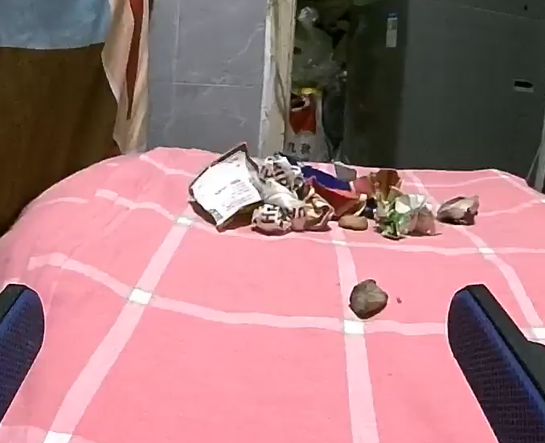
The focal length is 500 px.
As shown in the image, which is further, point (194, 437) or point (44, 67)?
point (44, 67)

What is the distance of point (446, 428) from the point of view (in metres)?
0.175

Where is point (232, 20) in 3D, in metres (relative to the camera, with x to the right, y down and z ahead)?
(-0.068, -0.349, 0.808)

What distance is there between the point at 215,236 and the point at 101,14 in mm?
310

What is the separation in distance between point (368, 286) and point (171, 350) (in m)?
0.103

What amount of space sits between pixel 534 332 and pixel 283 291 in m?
0.141

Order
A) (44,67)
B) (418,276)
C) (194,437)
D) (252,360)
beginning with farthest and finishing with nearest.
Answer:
(44,67)
(418,276)
(252,360)
(194,437)

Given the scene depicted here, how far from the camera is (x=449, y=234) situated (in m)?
0.368

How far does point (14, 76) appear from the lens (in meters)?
0.292

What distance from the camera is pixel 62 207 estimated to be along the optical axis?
321 mm

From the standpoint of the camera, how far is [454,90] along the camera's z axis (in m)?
1.240

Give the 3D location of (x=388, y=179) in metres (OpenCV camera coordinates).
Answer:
(0.103, -0.035, 0.429)

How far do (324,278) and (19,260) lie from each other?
170 millimetres

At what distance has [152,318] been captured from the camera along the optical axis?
0.227 meters

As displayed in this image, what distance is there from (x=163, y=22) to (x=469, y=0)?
0.857 meters

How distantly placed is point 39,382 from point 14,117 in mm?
209

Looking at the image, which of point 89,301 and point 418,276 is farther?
point 418,276

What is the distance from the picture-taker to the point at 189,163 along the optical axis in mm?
473

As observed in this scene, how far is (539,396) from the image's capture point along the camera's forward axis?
0.077 metres

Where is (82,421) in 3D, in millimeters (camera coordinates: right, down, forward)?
(-67, 75, 159)

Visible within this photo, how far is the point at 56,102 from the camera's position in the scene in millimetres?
391

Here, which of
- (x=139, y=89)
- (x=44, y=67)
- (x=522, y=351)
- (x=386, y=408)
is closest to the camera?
(x=522, y=351)

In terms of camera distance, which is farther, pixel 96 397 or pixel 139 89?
pixel 139 89
